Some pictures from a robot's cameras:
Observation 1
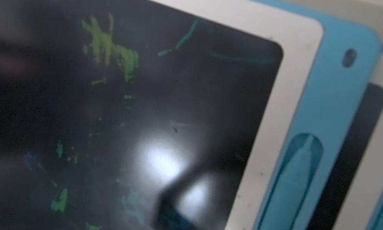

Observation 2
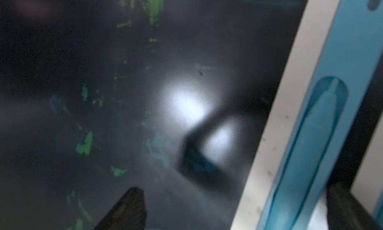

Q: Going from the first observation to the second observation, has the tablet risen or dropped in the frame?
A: Risen.
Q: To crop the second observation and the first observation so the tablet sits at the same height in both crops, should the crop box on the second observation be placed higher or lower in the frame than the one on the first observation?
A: Higher.
